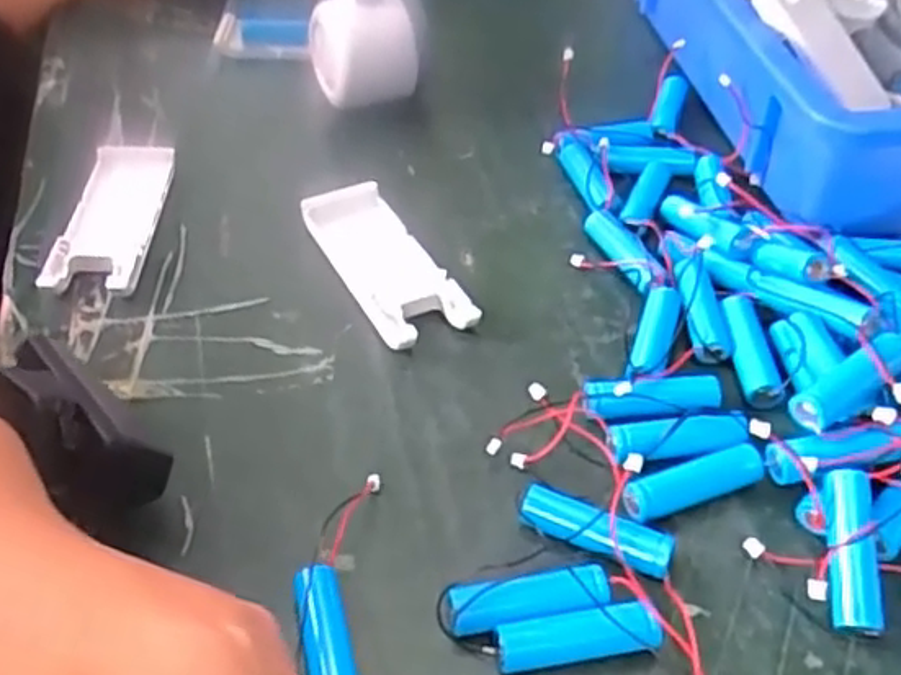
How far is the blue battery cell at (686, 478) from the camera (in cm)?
33.3
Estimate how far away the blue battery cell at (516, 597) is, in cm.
30.0
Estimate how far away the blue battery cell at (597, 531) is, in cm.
31.9
